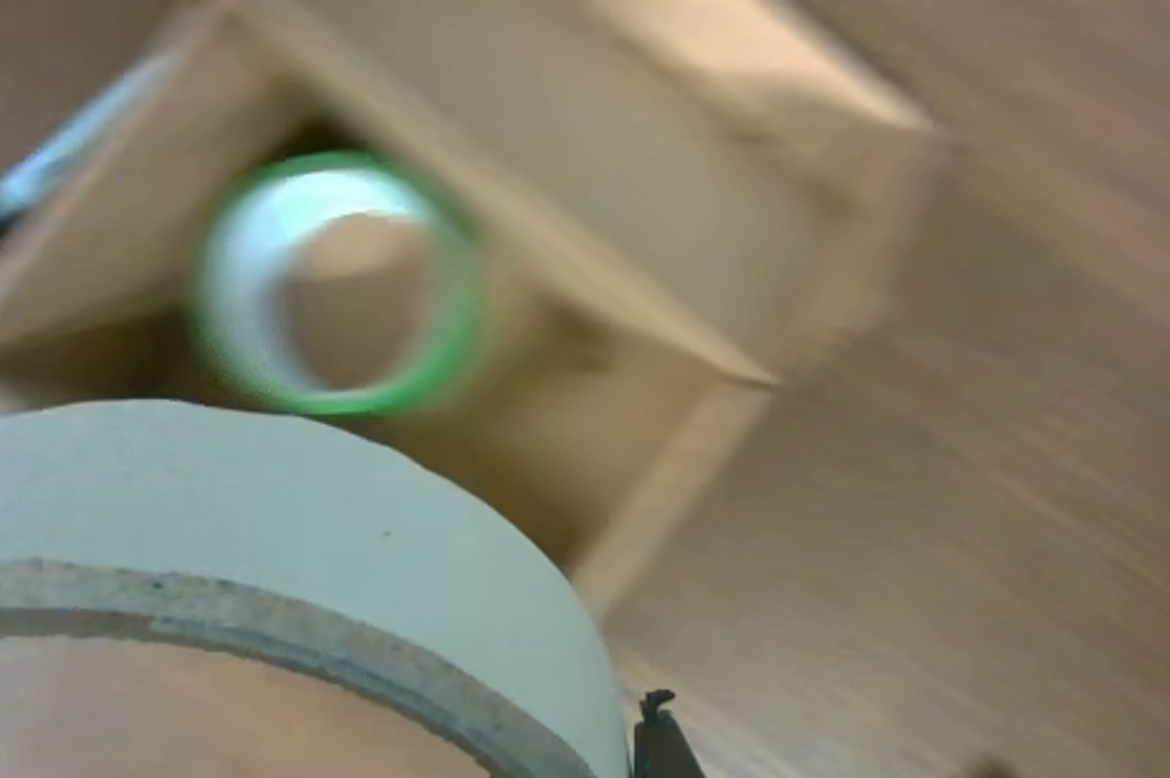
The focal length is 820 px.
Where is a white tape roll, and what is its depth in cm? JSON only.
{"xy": [190, 526], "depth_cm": 6.2}
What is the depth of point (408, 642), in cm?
6.1
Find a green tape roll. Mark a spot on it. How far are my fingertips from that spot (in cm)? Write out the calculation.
Where the fingertips would meet: at (599, 753), depth ≈ 9.5 cm
Green tape roll: at (324, 188), depth ≈ 29.9 cm
Forward = object depth - fingertip depth = 29.9 - 9.5 = 20.4 cm
Right of the fingertips ≈ -10.1 cm
Down from the fingertips ≈ -13.1 cm
Distance = sqrt(forward^2 + right^2 + down^2) = sqrt(20.4^2 + (-10.1)^2 + (-13.1)^2) = 26.3 cm
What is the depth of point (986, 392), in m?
0.340
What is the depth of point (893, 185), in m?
0.337
